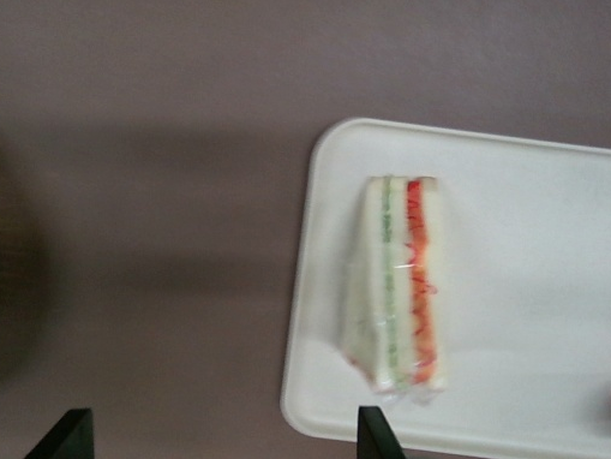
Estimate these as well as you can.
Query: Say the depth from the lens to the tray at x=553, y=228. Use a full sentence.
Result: The range from the camera to the tray at x=553, y=228 is 34.8 centimetres.
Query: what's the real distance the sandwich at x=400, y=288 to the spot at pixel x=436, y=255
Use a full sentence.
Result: The segment joining the sandwich at x=400, y=288 and the spot at pixel x=436, y=255 has a length of 4.7 centimetres.
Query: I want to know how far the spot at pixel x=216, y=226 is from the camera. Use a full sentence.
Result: The distance from the camera to the spot at pixel x=216, y=226 is 35.5 centimetres.
